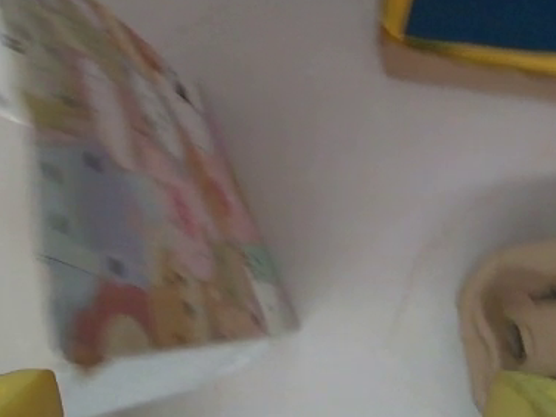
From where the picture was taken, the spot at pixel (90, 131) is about 0.204 m away.
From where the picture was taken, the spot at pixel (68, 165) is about 0.178 m away.
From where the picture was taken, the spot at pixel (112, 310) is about 0.175 m away.
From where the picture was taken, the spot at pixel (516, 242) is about 0.364 m away.
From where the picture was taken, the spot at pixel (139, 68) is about 0.306 m away.
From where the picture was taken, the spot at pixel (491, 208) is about 0.372 m away.
